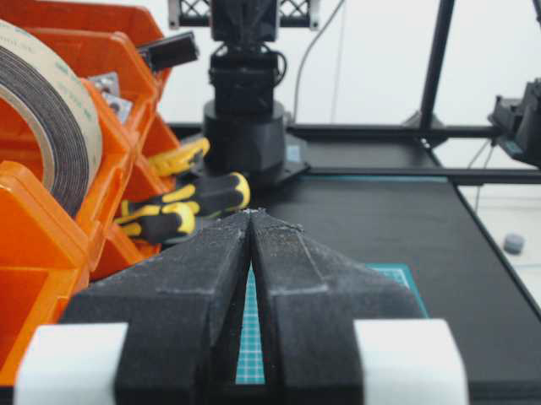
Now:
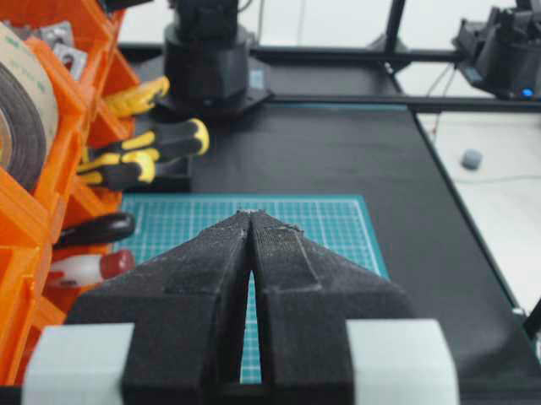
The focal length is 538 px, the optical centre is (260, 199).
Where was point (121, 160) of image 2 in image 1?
[161, 211]
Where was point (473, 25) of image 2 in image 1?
[509, 101]
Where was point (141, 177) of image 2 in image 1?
[181, 228]
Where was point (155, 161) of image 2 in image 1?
[195, 214]
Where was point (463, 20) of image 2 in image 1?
[498, 97]
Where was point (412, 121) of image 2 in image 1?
[454, 192]
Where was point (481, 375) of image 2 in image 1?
out of view
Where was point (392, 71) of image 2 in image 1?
[429, 146]
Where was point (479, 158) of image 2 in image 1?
[521, 242]
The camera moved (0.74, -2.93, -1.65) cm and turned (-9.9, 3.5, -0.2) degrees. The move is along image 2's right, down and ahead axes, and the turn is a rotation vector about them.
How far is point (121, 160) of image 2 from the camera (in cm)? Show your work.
Match in image 1: (161, 211)
Lens distortion: small
Without the rotation = (161, 211) rotated by (9.9, -3.5, 0.2) degrees = (125, 117)
Parallax in y = 117 - 160 = -43 px
Pixels from centre = 117 - 199 = -82 px
Depth = (focal length * move down - pixels from centre * move ahead) / parallax = (538 * (-2.93) - (-82) * (-1.65)) / (-43) = (-1576.34 - 135.3) / (-43) = -1711.64 / (-43) = 39.8 cm
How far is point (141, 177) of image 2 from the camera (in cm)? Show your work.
Match in image 1: (181, 228)
Lens distortion: small
Without the rotation = (181, 228) rotated by (9.9, -3.5, 0.2) degrees = (147, 134)
Parallax in y = 134 - 177 = -43 px
Pixels from centre = 134 - 199 = -65 px
Depth = (focal length * move down - pixels from centre * move ahead) / parallax = (538 * (-2.93) - (-65) * (-1.65)) / (-43) = (-1576.34 - 107.25) / (-43) = -1683.59 / (-43) = 39.2 cm
